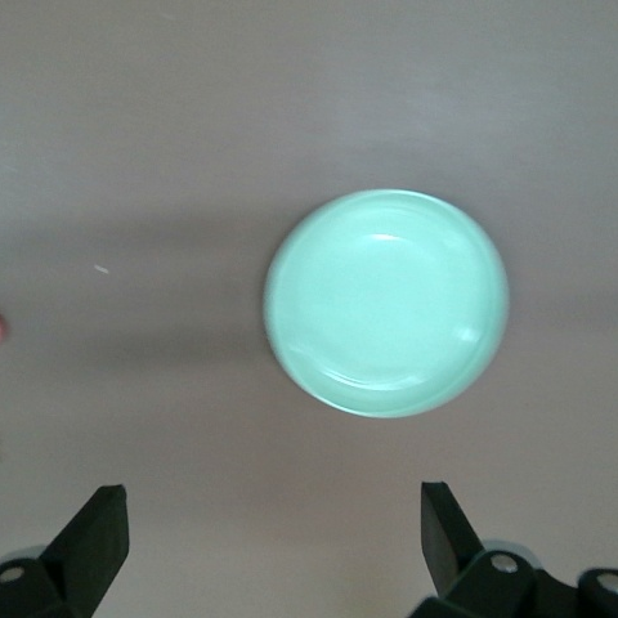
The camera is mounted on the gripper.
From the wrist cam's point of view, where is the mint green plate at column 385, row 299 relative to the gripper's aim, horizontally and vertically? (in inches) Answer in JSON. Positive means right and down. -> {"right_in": 3.2, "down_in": -1.5}
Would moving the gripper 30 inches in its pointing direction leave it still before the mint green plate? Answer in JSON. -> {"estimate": false}
